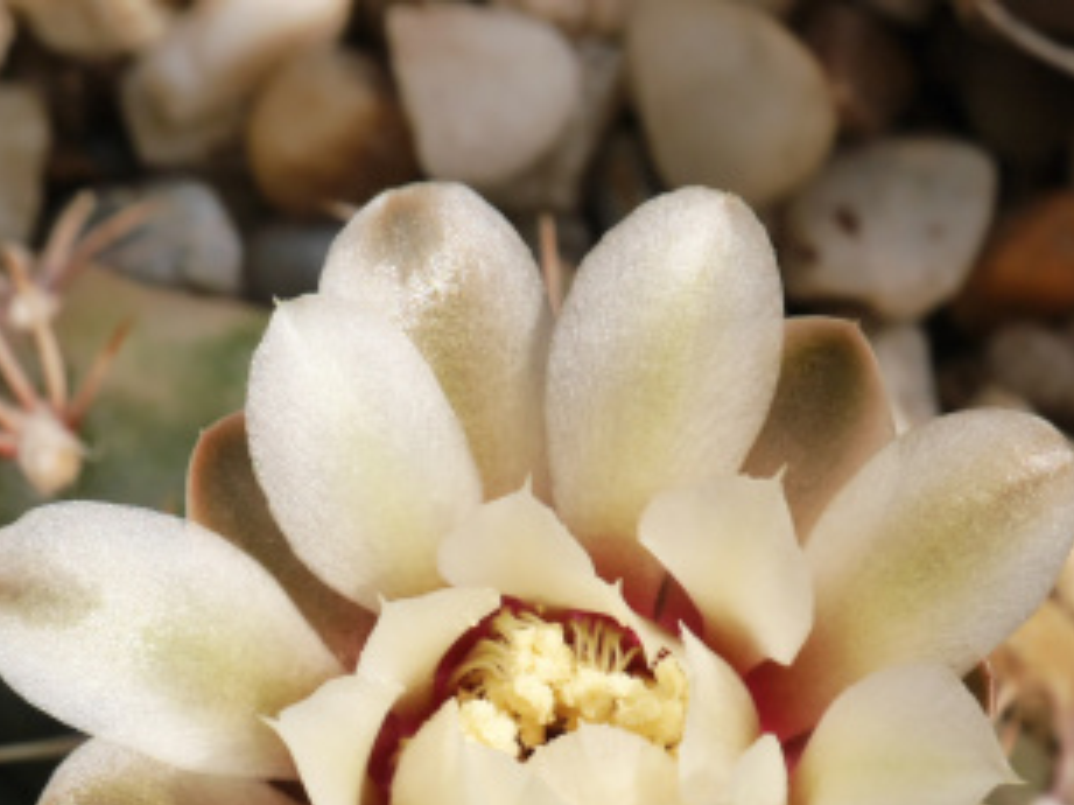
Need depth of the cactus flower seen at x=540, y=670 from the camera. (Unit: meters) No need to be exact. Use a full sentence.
The range from the camera to the cactus flower seen at x=540, y=670 is 0.13 metres.

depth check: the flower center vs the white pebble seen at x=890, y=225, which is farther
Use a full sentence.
Given the flower center and the white pebble seen at x=890, y=225, the farther one from the lens is the white pebble.

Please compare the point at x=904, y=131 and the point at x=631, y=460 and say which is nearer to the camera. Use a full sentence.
Depth-wise, of the point at x=904, y=131 and the point at x=631, y=460, the nearer is the point at x=631, y=460.

